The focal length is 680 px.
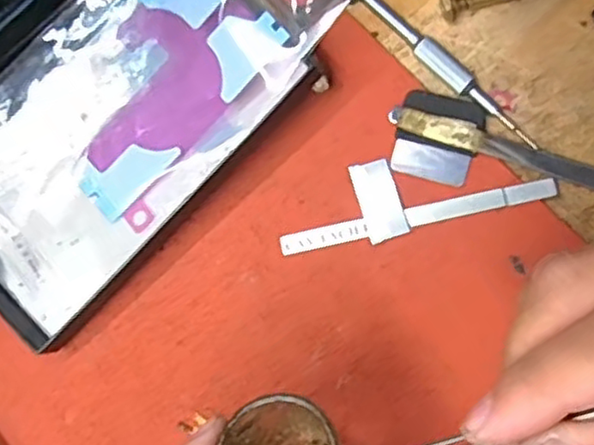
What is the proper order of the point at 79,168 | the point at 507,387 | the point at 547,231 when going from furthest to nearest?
the point at 79,168
the point at 547,231
the point at 507,387

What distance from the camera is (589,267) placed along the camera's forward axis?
6.28 inches

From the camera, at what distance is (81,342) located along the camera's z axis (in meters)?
0.328

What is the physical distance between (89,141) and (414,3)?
0.166 metres

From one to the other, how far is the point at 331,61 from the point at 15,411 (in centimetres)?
21.4

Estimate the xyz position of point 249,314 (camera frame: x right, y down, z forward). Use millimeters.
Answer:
(-20, 41, 317)

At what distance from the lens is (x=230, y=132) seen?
0.303 m

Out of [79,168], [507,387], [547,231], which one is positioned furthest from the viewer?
[79,168]

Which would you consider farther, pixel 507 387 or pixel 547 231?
pixel 547 231

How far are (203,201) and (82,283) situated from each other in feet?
0.206

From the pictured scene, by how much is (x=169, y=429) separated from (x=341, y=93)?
6.73 inches

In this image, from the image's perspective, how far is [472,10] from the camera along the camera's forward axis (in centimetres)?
32.5

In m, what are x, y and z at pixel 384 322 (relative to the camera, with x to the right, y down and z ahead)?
(0.040, 0.045, 0.303)

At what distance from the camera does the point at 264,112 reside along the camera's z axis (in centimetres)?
30.1

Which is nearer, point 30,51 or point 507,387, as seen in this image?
point 507,387

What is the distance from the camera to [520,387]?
0.155m

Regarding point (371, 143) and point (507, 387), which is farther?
point (371, 143)

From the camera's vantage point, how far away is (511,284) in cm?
29.4

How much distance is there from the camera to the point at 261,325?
315mm

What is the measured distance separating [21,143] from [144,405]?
129 mm

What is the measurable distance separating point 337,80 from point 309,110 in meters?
0.020

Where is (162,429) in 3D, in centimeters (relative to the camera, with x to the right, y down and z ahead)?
(-5.7, 9.1, 31.5)

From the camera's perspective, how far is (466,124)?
0.303m
